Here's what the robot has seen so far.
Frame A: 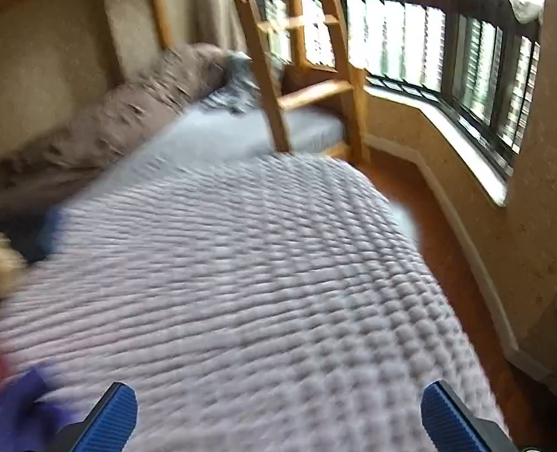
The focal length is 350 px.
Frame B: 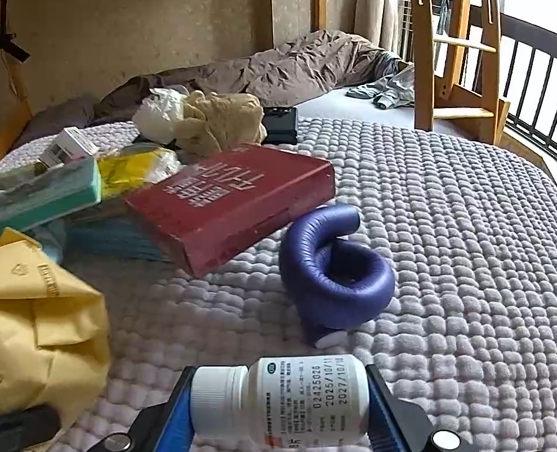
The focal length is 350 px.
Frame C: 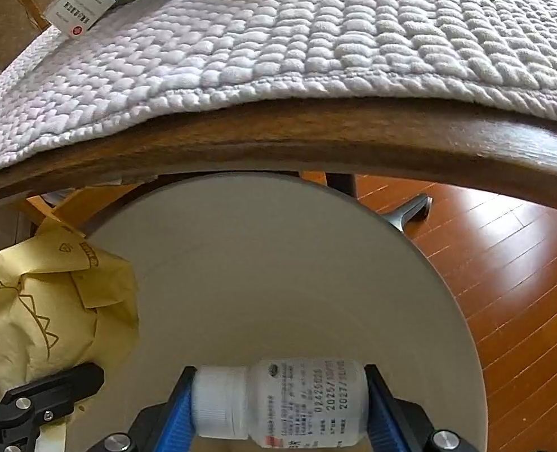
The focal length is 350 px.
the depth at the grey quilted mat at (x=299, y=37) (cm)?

10.8 cm

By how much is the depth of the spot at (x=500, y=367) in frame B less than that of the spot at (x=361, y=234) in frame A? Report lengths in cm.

9.3 cm

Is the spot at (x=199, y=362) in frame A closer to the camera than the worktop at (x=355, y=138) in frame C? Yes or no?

No

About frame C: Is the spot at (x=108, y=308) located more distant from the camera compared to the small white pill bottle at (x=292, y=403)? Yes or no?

Yes

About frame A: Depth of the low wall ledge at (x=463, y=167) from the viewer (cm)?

123.1 cm

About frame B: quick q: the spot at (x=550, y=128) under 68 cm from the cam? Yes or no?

No

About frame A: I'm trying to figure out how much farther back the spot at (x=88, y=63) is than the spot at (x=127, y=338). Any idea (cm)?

165.5 cm

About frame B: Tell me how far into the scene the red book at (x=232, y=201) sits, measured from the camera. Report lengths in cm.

14.4 cm

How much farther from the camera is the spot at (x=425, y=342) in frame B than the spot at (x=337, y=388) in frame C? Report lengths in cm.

5.5 cm

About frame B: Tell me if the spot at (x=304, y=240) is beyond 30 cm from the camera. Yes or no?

No

